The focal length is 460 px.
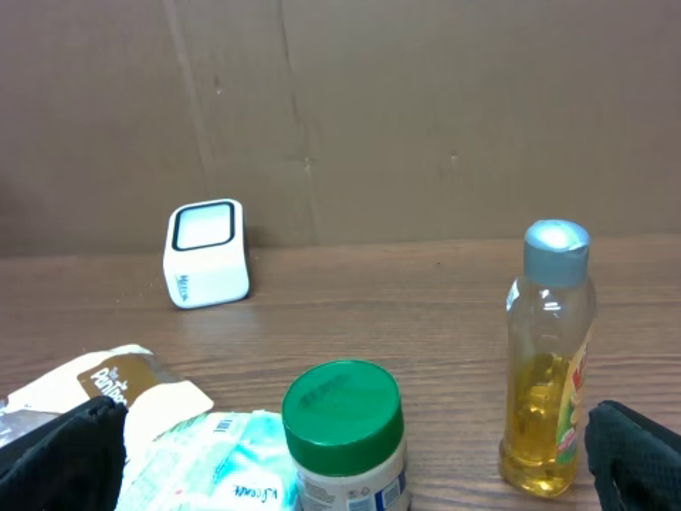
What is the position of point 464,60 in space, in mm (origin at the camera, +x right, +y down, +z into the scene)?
(143, -224, 517)

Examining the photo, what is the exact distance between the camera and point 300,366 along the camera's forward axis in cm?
41.4

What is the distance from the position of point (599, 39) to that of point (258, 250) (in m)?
0.496

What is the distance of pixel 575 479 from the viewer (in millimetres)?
273

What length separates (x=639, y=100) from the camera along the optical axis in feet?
1.621

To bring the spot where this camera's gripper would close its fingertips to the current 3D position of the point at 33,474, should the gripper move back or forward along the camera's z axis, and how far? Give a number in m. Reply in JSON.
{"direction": "back", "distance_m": 0.022}

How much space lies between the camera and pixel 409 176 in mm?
589

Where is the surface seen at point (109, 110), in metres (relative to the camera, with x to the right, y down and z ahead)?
(-0.313, -0.198, 0.641)

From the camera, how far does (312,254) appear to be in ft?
2.078

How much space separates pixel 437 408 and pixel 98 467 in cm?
29.3

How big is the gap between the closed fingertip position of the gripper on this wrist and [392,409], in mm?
149

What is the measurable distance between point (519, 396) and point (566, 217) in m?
0.391

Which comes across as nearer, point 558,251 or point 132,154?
point 558,251

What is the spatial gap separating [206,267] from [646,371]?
431 mm

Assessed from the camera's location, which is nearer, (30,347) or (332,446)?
(332,446)

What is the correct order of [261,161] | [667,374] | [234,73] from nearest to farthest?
1. [667,374]
2. [234,73]
3. [261,161]

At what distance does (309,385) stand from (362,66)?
41.4 centimetres

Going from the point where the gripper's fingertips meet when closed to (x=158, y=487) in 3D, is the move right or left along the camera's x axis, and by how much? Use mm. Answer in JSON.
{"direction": "left", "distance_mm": 117}

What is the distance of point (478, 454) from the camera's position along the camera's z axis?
30.1 centimetres

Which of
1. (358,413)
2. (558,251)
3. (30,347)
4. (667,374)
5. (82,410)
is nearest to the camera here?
(82,410)

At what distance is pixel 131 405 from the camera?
1.144ft

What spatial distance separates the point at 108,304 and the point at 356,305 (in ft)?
1.016

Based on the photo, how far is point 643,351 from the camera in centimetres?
36.7

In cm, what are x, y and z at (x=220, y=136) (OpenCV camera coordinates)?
(-15.9, -15.8, 62.2)

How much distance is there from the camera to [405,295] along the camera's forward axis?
19.70 inches

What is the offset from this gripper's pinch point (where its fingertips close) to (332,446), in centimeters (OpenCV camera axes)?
(-0.9, 5.8, 12.7)

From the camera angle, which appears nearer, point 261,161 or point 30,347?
point 30,347
